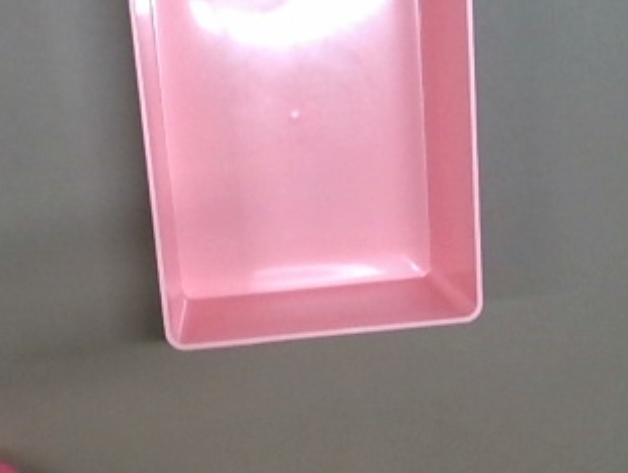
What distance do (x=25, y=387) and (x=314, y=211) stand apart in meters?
0.30

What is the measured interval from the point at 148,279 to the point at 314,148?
18.2cm

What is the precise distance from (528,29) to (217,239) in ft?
1.03

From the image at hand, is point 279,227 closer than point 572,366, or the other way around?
point 279,227

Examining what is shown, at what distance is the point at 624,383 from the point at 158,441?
42.9cm

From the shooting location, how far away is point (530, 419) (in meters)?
0.75

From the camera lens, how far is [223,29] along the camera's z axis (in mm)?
636

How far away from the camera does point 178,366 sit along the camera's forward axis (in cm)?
69.1

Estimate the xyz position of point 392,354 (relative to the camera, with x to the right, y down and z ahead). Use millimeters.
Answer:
(68, 106, 717)

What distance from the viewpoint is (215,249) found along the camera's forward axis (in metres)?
0.68

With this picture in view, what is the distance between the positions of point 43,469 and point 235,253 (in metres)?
0.27

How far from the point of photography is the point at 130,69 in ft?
2.08

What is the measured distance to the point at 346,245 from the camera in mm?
690

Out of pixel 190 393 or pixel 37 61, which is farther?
pixel 190 393

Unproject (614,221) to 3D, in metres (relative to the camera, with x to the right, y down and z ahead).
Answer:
(0.259, -0.014, 0.720)

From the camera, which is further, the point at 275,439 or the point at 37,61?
the point at 275,439

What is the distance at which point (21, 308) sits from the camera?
0.66 meters

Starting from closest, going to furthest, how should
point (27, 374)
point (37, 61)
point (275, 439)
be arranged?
point (37, 61)
point (27, 374)
point (275, 439)

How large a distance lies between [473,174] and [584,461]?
0.33 metres

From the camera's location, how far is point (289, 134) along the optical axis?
26.07 inches

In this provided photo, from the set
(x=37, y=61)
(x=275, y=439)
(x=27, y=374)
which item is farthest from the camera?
(x=275, y=439)

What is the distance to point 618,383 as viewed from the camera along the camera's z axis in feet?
2.47

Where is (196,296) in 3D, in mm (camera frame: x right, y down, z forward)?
(-104, 52, 680)
